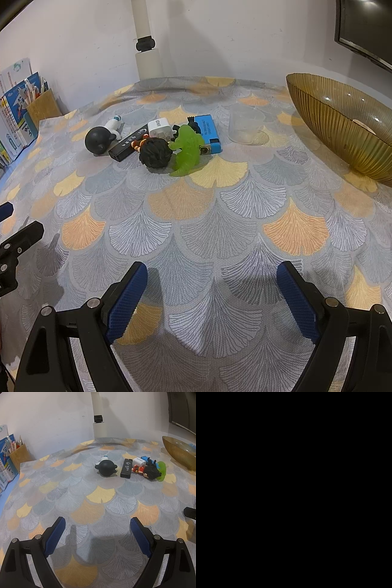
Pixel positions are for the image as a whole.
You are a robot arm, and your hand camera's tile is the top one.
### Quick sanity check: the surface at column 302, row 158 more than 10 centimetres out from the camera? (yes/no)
Yes

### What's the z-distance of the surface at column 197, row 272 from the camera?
Looks like 11.5 centimetres.

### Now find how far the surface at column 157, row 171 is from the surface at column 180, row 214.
About 6.3 centimetres.

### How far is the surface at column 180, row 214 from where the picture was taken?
It's 14.9 centimetres away.

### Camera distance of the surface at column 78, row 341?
It's 8.2 centimetres away.

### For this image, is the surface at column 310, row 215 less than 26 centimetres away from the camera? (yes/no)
Yes

